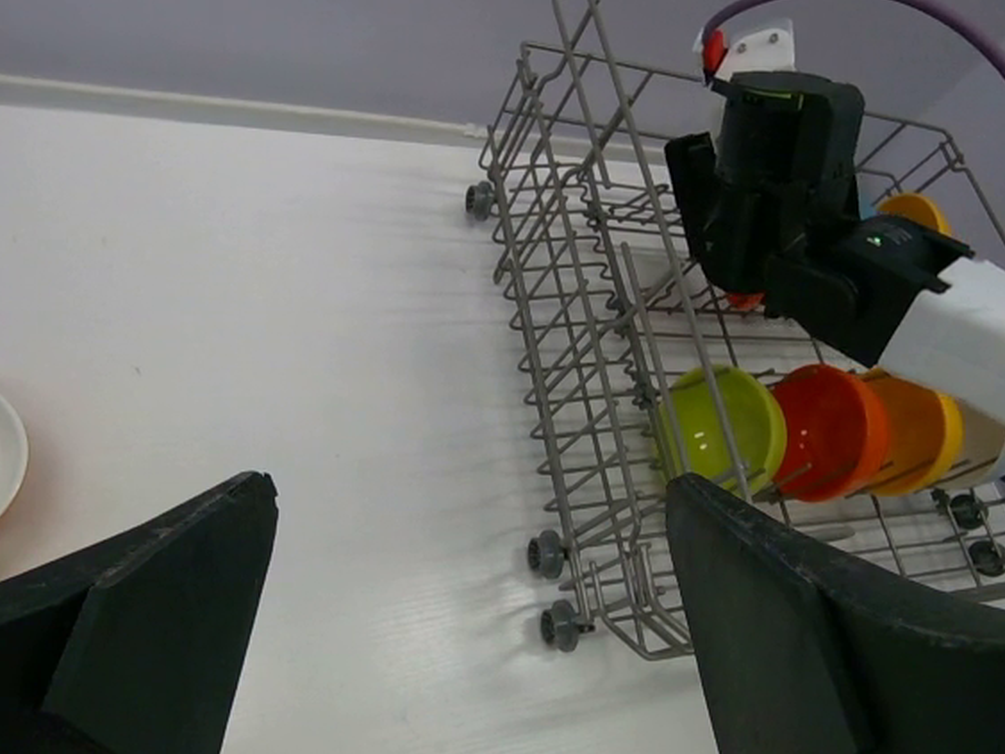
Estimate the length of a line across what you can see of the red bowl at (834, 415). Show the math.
True span ≈ 10.1 cm
Edge pixels: (830, 366), (832, 497)
Apparent span = √((832 − 830)² + (497 − 366)²) = 131 px
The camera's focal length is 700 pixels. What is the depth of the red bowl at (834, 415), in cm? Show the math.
Distance = focal length × true span / apparent span = 700 × 10.1 / 131 = 54.0 cm
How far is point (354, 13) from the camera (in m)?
0.572
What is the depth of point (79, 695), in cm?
8.0
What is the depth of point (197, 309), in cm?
52.1
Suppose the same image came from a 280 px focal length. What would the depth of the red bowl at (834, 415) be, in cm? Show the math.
Distance = focal length × true span / apparent span = 280 × 10.1 / 131 = 21.6 cm
